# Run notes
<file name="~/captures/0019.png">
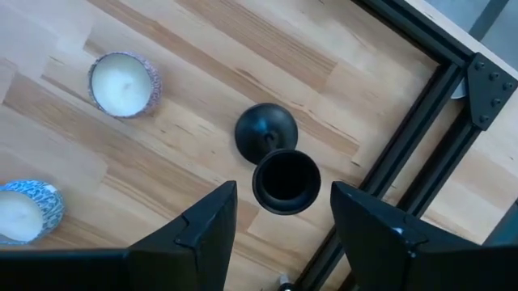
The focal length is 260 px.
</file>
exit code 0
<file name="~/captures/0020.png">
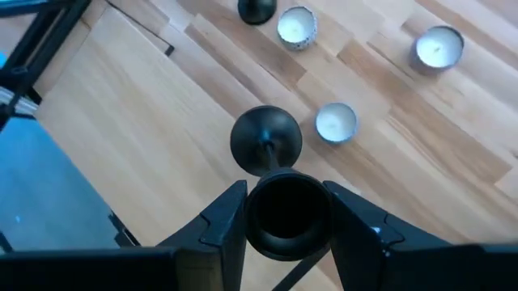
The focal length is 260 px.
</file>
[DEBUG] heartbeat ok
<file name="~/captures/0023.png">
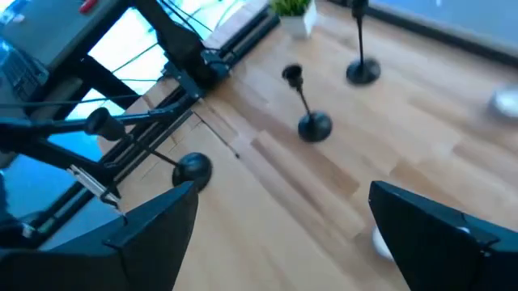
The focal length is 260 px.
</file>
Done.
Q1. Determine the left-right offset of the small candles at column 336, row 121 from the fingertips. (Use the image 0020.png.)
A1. Right 10 centimeters.

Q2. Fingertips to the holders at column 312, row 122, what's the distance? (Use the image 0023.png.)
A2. 43 centimeters.

